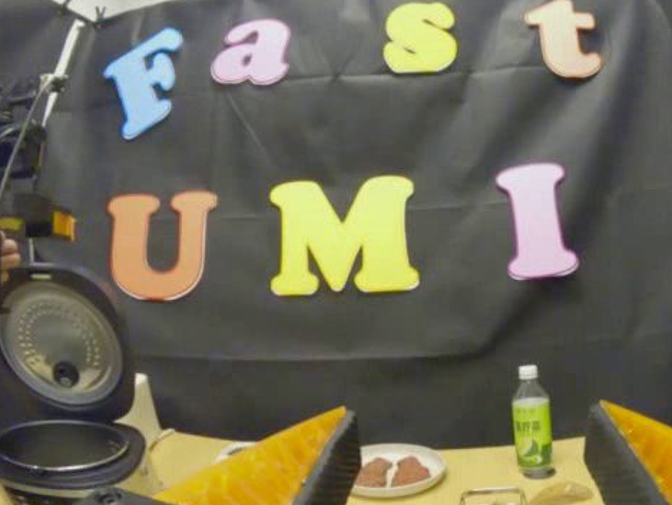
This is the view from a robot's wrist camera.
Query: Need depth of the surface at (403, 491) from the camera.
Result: 60.7 cm
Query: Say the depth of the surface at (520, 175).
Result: 96.6 cm
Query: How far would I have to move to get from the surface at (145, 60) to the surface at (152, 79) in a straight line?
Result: 9.4 cm
